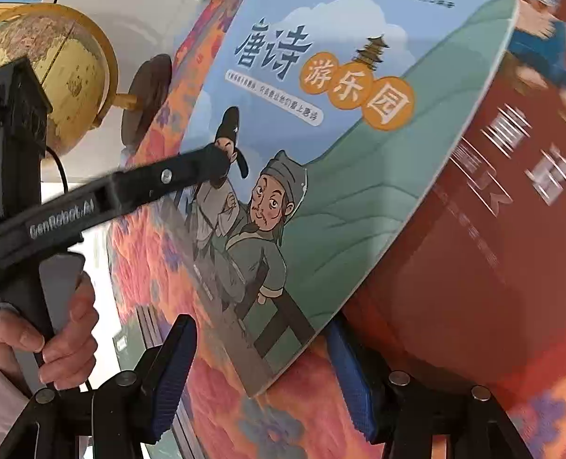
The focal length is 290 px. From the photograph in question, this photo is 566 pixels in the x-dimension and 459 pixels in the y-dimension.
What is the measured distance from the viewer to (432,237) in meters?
0.088

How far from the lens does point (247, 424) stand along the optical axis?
158mm

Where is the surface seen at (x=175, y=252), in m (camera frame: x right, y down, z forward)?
(-0.085, 0.018, 0.217)

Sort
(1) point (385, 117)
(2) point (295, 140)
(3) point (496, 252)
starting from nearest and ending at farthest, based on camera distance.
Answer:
(3) point (496, 252), (1) point (385, 117), (2) point (295, 140)

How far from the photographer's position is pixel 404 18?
8.2 cm

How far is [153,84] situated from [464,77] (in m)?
0.307

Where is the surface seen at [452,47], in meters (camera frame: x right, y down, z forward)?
(0.058, -0.062, 0.071)

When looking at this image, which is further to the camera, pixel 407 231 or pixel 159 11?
pixel 159 11

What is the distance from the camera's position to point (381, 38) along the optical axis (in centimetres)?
9.1

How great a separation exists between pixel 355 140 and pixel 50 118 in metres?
0.257

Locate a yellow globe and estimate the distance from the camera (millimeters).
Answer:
(40, 70), 153 millimeters

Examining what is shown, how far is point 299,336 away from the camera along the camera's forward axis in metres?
0.123

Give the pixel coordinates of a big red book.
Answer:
(514, 220)

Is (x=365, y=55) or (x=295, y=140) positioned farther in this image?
(x=295, y=140)

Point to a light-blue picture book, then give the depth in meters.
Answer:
(350, 55), 0.101 meters

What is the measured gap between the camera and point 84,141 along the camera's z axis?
411 millimetres

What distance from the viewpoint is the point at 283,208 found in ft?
0.424

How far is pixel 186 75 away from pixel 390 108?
0.688 ft

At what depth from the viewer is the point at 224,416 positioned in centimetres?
17.5
